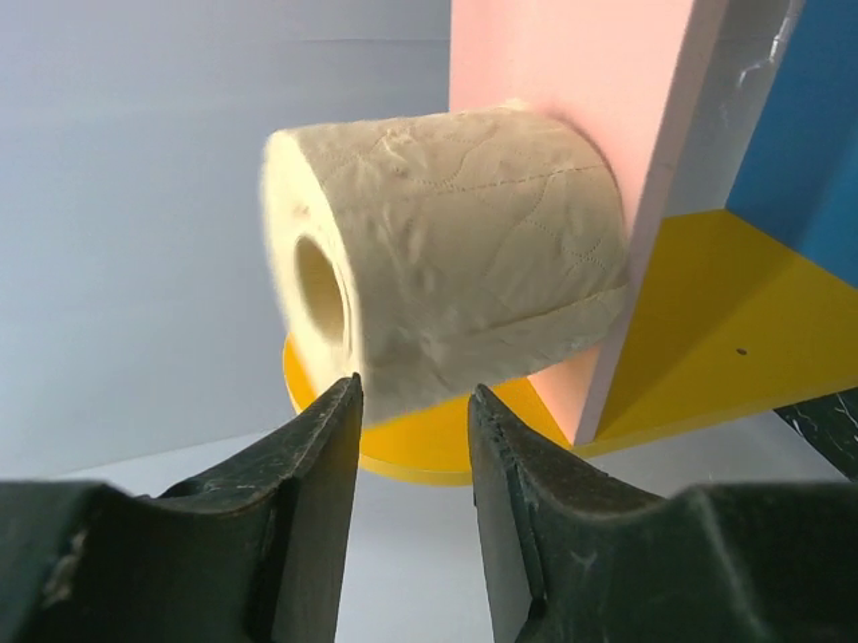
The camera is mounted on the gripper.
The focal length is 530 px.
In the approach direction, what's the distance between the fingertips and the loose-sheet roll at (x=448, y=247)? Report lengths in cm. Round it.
About 5 cm.
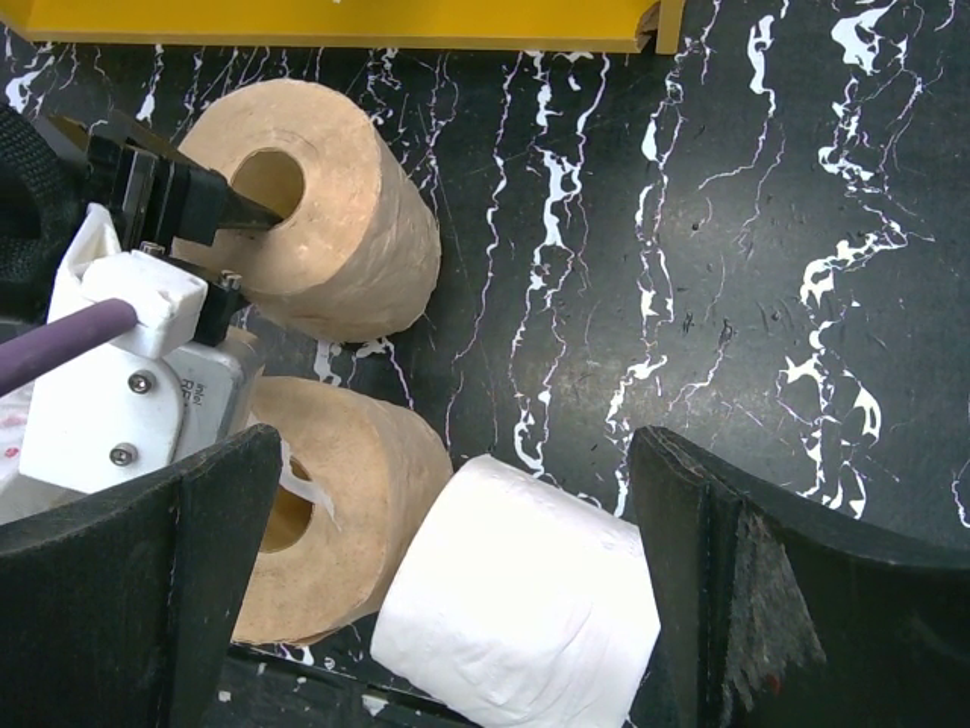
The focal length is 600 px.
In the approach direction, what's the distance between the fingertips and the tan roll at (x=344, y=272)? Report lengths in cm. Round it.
About 12 cm.
